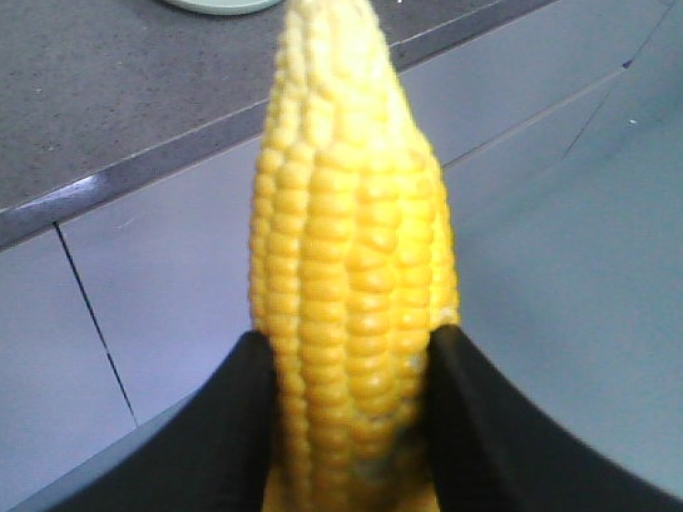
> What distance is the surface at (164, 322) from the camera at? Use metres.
About 0.835 m from the camera.
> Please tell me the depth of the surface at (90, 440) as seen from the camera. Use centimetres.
Approximately 99.0 cm.
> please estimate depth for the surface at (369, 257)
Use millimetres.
Approximately 106 mm.
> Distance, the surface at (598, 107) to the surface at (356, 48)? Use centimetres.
My estimate is 147.7 cm.
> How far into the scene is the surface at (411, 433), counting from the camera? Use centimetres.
Somewhere near 8.3 cm.
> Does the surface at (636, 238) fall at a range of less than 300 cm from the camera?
Yes.
